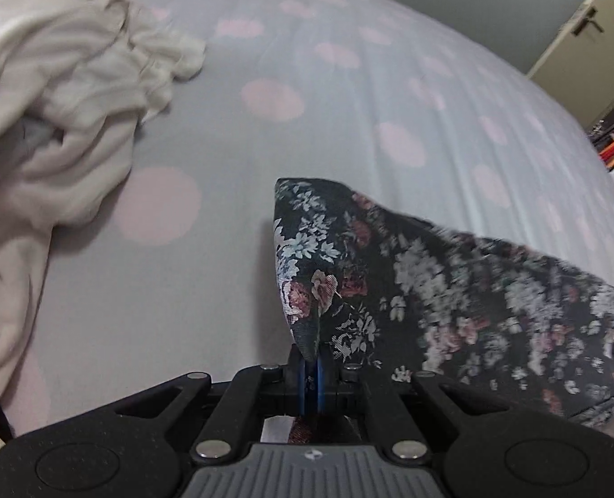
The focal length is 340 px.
Between the point at [543, 246] and the point at [99, 300], the more distant from the lens is the point at [543, 246].
From where the picture was taken, the point at [225, 157] is about 26.3 centimeters away.
Of the point at [364, 52] and the point at [594, 191], the one in front from the camera's view is the point at [364, 52].
Out of the point at [376, 149] and the point at [449, 133], closest to the camera is the point at [376, 149].
The estimated distance from the point at [376, 149] to the point at [364, 52] is 23.8 centimeters.
